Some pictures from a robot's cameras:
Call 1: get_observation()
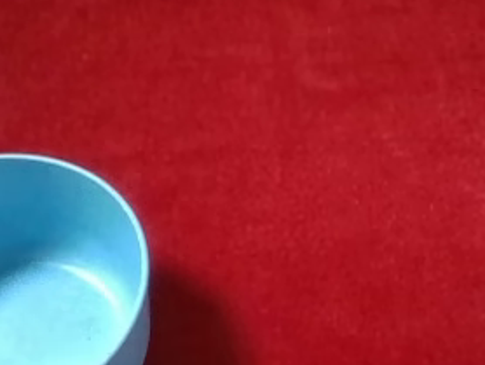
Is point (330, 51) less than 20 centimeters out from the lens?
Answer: No
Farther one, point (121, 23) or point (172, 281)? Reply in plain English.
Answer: Point (121, 23), I'd say.
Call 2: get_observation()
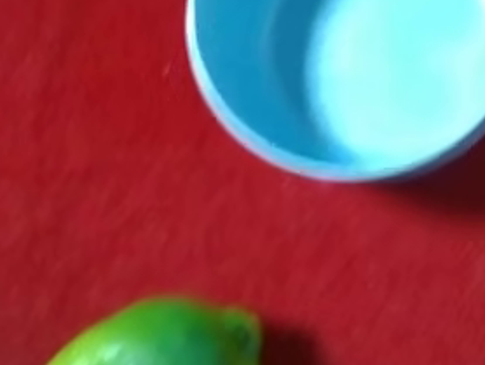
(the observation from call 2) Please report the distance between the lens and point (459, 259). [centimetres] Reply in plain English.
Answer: 37.3 centimeters or so.
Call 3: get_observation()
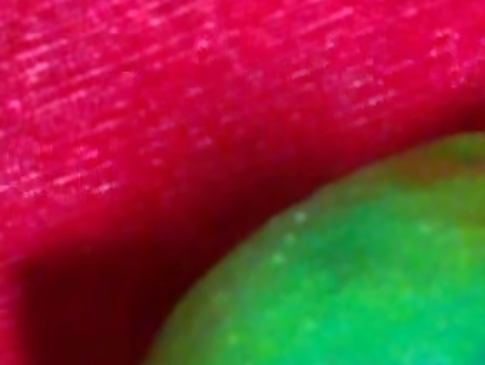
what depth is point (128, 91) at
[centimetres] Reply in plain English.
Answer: Somewhere near 12.2 centimeters.
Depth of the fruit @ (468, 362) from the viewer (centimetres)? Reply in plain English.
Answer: Looks like 7.5 centimeters.
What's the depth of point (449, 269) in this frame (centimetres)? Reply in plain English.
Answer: Roughly 8.0 centimeters from the viewpoint.
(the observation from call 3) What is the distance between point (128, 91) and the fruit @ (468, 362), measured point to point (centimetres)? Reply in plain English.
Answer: Just about 6.1 centimeters.
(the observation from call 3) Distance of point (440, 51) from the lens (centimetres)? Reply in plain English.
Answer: About 11.6 centimeters from the camera.
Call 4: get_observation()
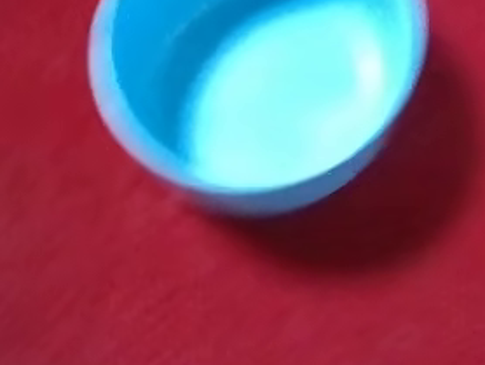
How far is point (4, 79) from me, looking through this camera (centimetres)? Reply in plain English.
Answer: That's 43.5 centimeters.
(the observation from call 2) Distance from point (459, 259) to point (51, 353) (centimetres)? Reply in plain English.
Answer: Approximately 16.1 centimeters.
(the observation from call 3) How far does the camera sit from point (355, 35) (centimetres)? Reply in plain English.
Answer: About 11.6 centimeters from the camera.
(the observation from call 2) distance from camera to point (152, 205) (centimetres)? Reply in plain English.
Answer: Point (152, 205) sits about 41.1 centimeters away.
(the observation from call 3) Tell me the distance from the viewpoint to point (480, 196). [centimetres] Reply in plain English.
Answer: Around 8.7 centimeters.
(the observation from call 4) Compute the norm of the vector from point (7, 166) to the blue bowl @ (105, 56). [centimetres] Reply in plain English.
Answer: About 7.5 centimeters, straight-line.
